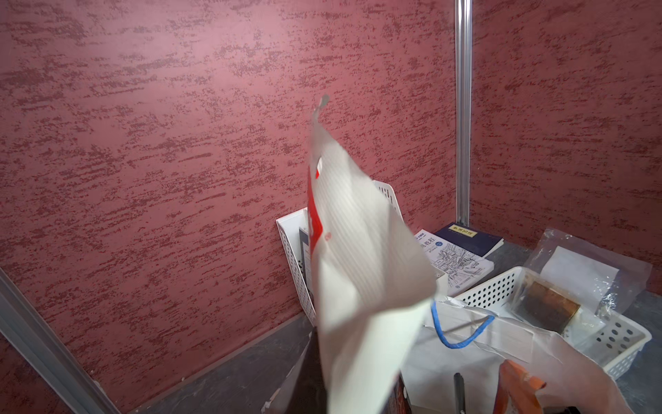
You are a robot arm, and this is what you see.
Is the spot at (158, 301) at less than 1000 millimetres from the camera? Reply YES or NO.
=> YES.
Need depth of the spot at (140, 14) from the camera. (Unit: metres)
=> It's about 0.397 metres away.
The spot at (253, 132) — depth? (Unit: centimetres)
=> About 52.7 centimetres.
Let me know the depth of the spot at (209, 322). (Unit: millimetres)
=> I'd say 588 millimetres.
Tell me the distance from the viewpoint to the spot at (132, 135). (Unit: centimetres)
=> Looks like 43.2 centimetres.
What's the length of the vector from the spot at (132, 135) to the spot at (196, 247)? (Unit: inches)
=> Somewhere around 9.6 inches.
